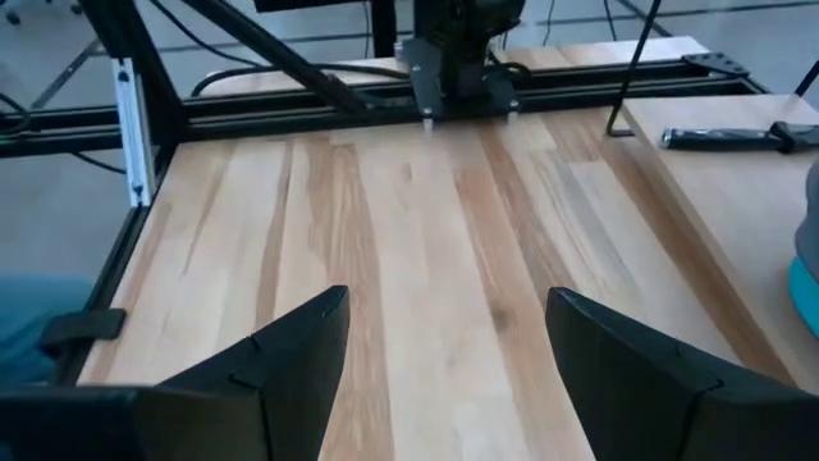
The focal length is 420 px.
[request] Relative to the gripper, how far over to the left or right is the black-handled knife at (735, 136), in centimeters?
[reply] Right: 30.4cm
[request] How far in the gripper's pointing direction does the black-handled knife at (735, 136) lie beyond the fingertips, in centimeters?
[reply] 31.4cm
